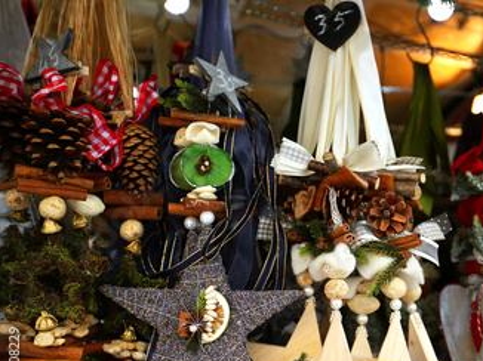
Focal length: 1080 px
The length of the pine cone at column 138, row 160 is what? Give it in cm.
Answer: 6.5 cm.
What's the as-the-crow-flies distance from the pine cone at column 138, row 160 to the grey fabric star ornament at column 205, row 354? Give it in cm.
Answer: 18.7 cm.
